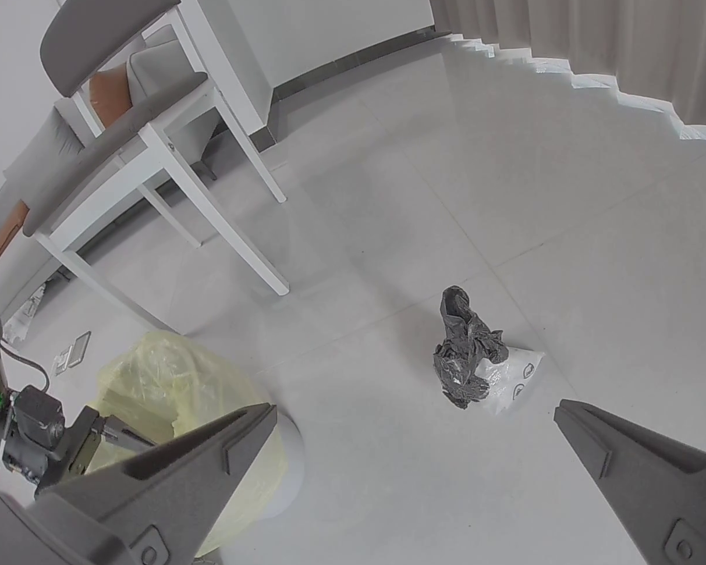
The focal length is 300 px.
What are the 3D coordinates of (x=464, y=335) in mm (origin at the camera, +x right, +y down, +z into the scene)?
(128, 63, 333)

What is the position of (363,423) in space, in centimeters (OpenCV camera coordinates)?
(1.1, 22.7, 47.0)

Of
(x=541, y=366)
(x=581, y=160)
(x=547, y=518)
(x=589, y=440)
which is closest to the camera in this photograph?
(x=589, y=440)

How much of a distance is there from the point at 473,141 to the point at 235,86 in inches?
40.02

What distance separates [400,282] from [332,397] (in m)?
0.252

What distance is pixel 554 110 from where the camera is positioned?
715mm

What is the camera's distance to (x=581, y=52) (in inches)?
26.91

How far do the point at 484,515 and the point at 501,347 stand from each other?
9.47 inches

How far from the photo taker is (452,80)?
1.083 metres

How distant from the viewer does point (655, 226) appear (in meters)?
0.403

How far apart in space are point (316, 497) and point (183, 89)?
0.761 metres

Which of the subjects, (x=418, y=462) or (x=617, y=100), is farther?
(x=617, y=100)

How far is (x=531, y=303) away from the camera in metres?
0.454

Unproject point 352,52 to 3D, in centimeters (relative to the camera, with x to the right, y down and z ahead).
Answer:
(-5.9, -144.7, 162.0)

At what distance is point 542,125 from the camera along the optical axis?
69.6cm

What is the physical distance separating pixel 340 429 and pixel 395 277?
0.301 metres

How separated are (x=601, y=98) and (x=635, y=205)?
1.805ft

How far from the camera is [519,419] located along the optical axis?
1.215ft

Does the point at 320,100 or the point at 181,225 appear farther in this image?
the point at 320,100

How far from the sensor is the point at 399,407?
46.0cm

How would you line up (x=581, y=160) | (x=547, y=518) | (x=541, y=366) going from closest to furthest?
(x=547, y=518) → (x=541, y=366) → (x=581, y=160)

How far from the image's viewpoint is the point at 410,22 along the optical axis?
1517mm

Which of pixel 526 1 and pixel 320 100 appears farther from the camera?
pixel 320 100
